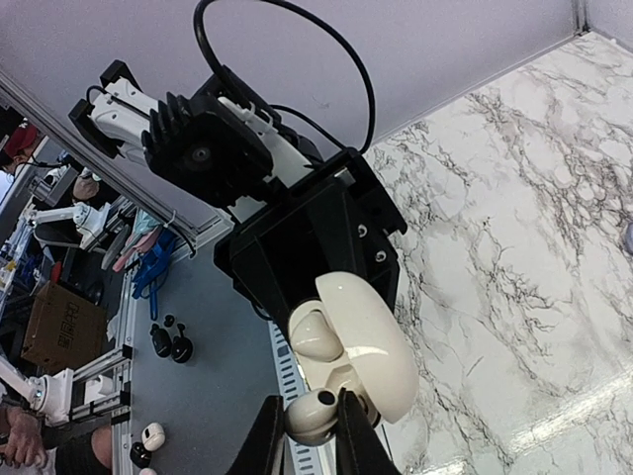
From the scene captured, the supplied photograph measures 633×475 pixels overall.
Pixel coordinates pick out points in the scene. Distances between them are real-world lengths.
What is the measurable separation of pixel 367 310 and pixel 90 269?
3.579 meters

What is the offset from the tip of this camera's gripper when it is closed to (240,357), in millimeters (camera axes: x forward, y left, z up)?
(407, 106, -138)

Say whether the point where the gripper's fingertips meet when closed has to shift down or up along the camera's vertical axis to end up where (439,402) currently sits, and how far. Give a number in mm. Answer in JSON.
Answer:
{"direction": "down", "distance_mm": 132}

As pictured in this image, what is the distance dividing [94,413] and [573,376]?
879 mm

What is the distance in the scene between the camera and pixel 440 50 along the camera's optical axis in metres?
0.538

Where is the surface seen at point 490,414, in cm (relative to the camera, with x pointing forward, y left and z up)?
(29.1, -19.2, -18.8)

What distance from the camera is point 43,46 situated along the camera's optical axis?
1.233 ft

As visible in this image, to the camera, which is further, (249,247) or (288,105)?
(288,105)

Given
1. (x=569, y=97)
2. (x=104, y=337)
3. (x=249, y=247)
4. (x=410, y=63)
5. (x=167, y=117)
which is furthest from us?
(x=104, y=337)

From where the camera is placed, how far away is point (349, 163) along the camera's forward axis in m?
0.175

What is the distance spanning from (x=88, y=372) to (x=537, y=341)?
91.7 centimetres

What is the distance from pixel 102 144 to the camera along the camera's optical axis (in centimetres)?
37.1

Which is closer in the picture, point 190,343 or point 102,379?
point 190,343

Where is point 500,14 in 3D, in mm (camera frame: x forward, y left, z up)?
(490, -371, 426)

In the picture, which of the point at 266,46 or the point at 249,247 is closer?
the point at 249,247

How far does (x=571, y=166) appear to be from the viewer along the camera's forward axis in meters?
0.371

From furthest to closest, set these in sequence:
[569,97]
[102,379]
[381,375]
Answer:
1. [102,379]
2. [569,97]
3. [381,375]

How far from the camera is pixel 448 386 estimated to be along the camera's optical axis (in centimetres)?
33.1

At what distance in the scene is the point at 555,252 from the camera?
336mm

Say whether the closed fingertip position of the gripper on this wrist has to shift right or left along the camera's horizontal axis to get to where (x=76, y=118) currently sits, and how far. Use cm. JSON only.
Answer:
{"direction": "left", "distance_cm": 26.1}

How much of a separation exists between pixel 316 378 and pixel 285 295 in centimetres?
4.5

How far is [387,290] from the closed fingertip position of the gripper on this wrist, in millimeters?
84

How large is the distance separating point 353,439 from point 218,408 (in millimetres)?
484

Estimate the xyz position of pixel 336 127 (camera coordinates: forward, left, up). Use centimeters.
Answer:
(62.5, -5.4, 20.5)

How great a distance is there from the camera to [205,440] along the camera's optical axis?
1.470 ft

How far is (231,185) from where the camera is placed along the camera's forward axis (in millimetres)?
144

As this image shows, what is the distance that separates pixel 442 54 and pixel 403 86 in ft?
0.334
